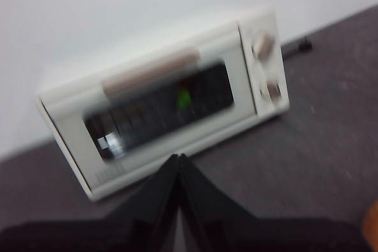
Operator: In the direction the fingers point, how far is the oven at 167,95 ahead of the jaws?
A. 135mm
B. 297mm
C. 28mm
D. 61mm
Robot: B
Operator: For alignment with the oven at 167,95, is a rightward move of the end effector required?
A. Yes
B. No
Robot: B
